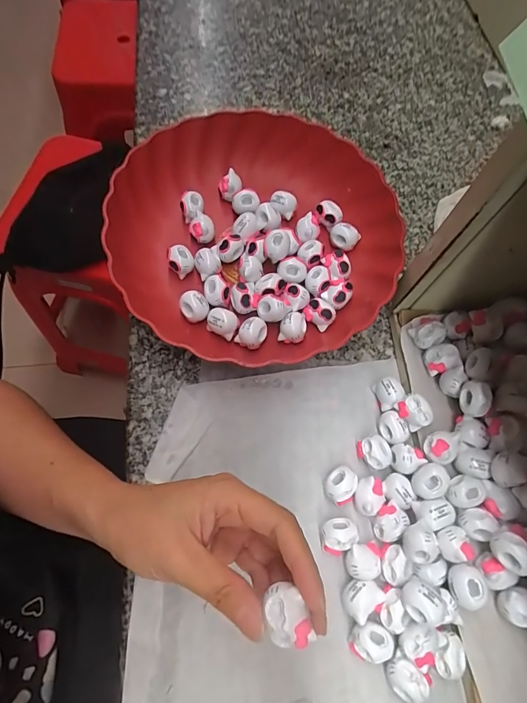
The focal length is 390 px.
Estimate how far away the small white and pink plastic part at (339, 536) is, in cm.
27.0
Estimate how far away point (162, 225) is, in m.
0.314
